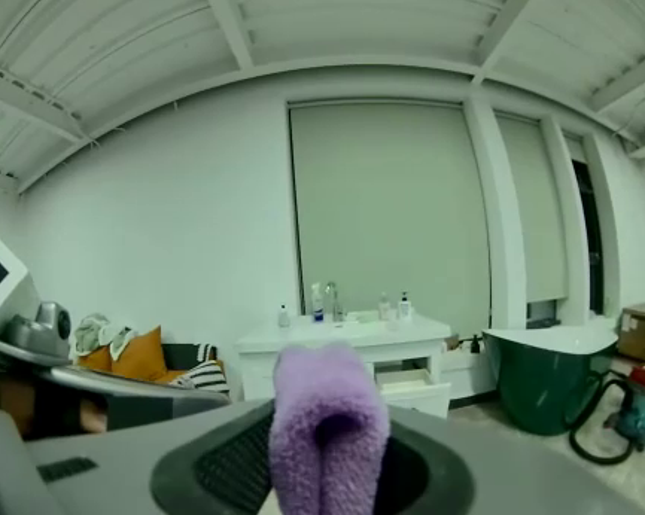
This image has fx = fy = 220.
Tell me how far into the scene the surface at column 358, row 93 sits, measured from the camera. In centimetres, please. 159.5cm.
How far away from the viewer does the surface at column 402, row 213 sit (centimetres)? 158.2cm.
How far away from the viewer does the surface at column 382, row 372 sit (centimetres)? 93.7cm.
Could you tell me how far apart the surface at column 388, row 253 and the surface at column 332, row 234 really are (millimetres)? 415mm.
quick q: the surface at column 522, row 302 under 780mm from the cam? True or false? False.
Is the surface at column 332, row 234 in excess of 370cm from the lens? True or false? False.
